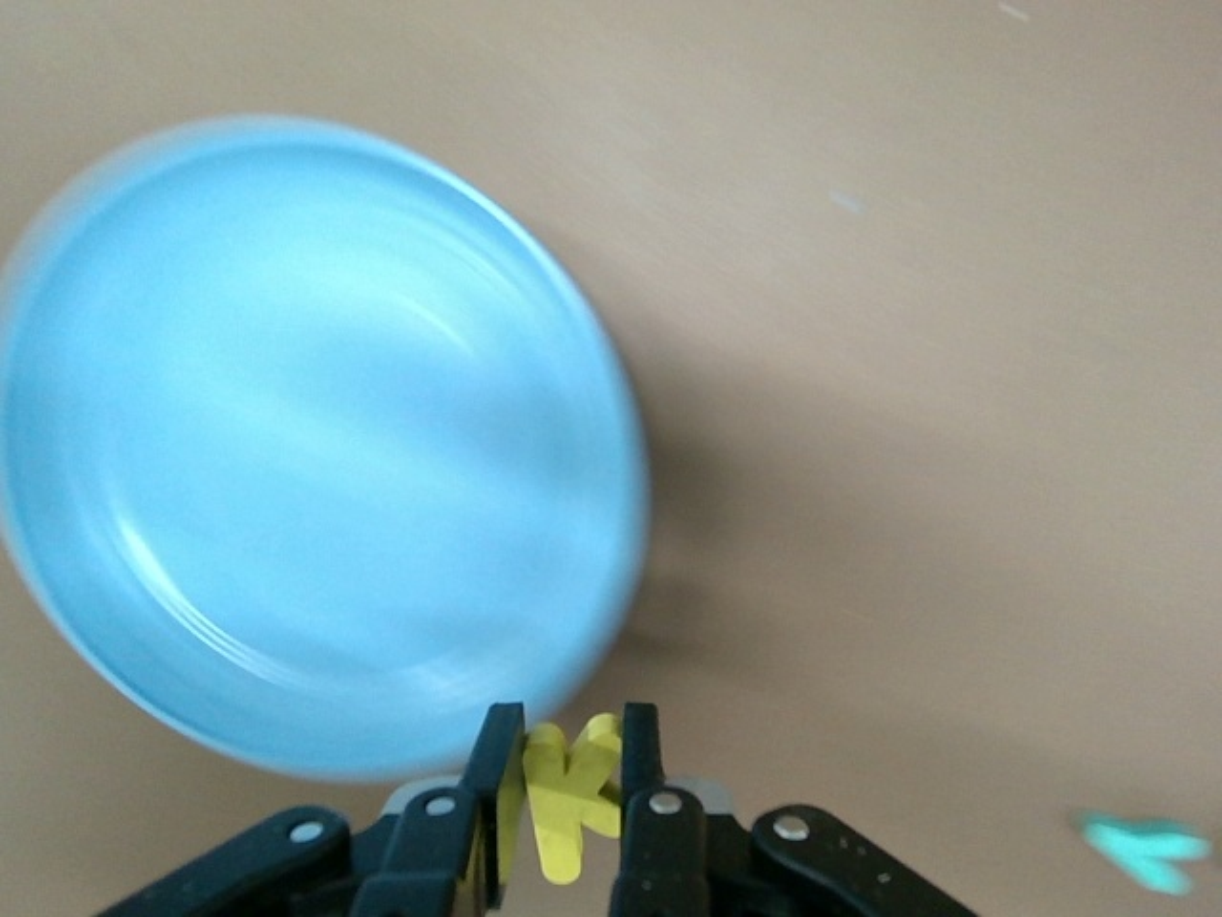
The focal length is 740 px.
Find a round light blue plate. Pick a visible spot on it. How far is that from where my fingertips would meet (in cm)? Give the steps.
Where the fingertips would meet: pixel (570, 746), depth ≈ 16.4 cm
Round light blue plate: pixel (287, 440), depth ≈ 23.5 cm
Ahead = object depth - fingertip depth = 23.5 - 16.4 = 7.1 cm
Right of the fingertips ≈ -9.5 cm
Down from the fingertips ≈ -7.1 cm
Total distance = sqrt(ahead^2 + right^2 + down^2) = sqrt(7.1^2 + (-9.5)^2 + (-7.1)^2) = 13.8 cm
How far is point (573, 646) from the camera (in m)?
0.229
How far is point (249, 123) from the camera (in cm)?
22.1
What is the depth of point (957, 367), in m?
0.223
